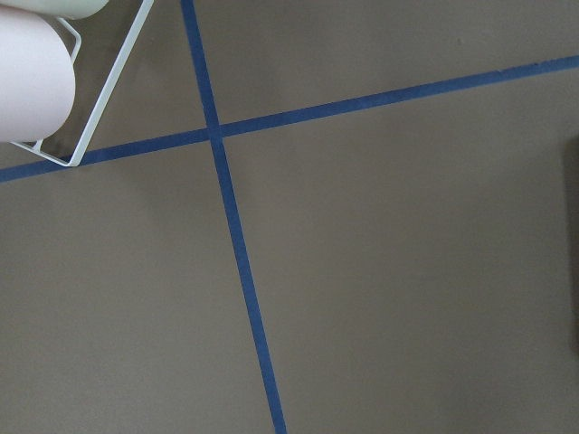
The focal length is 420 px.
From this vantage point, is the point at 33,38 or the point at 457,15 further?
the point at 457,15

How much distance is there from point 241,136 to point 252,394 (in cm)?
21.5

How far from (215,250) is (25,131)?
0.16 metres

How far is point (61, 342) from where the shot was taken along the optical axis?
0.34 meters

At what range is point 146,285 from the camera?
341 millimetres

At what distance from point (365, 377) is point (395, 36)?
281 mm

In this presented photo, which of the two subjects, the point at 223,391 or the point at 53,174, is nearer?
the point at 53,174

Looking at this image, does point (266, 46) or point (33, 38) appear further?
point (266, 46)

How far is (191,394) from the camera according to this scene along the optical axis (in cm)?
35.2

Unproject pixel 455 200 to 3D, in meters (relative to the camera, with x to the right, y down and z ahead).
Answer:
(0.137, -0.016, 0.347)

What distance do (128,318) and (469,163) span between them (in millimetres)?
307

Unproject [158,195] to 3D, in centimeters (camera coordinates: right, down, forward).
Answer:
(-10.4, -1.9, 33.4)

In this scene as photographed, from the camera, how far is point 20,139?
23.4cm

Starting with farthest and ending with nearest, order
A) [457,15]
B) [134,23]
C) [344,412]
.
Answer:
[344,412] > [457,15] > [134,23]

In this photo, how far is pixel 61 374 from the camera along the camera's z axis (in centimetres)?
34.4

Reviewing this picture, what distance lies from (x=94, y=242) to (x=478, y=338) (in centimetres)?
32.8

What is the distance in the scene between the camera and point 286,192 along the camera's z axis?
13.36 inches

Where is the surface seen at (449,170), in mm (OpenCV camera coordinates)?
(130, -40, 345)

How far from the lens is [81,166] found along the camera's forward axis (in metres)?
0.33

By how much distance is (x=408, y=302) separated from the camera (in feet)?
1.16

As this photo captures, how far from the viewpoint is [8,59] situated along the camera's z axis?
200 millimetres

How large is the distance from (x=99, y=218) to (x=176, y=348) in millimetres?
123

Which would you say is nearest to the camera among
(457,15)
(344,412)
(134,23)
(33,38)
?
(33,38)
